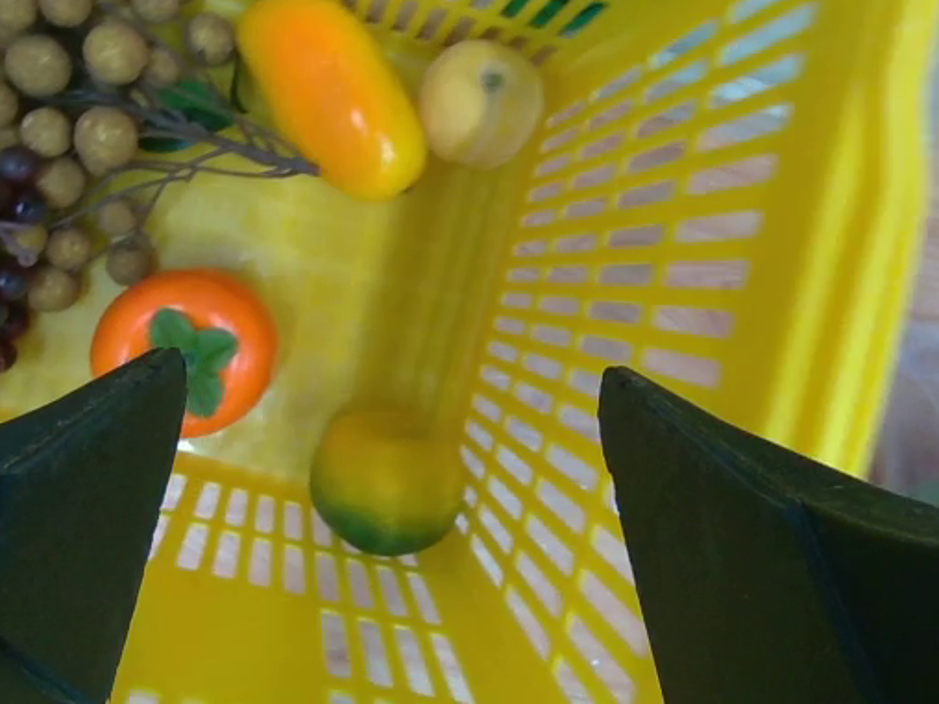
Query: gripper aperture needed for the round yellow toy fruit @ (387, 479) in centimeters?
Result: About 7.2 cm across.
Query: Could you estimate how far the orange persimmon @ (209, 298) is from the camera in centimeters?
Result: Roughly 33.7 cm from the viewpoint.
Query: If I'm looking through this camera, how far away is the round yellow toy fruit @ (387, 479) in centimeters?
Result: Somewhere near 33.0 cm.
